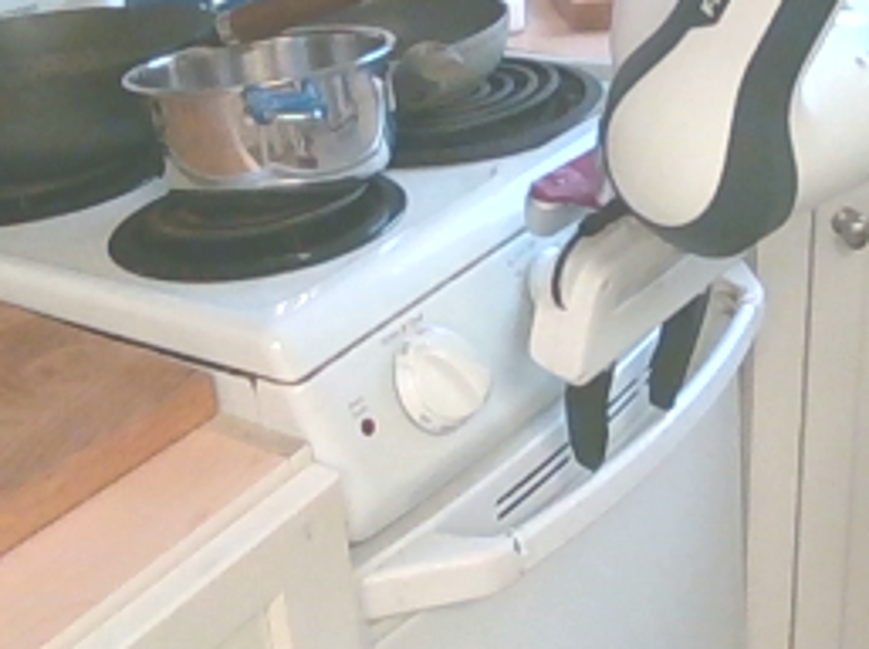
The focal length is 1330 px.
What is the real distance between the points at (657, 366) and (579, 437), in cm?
9.1
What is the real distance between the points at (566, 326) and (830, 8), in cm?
25.1
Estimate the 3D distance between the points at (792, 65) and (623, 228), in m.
0.205
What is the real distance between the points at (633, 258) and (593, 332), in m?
0.046
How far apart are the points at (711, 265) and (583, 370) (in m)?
0.137
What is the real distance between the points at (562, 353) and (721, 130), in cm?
20.0
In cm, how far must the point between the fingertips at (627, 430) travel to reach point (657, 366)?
4.8
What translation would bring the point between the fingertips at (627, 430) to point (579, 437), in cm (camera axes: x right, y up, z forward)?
-3.2, 0.4, -4.6
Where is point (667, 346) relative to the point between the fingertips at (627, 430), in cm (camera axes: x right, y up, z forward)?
2.7, 5.3, 0.8
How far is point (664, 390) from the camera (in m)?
0.878
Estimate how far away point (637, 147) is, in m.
0.602
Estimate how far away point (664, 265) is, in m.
0.770
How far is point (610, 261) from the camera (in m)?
0.708
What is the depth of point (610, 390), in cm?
78.3
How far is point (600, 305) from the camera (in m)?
0.713
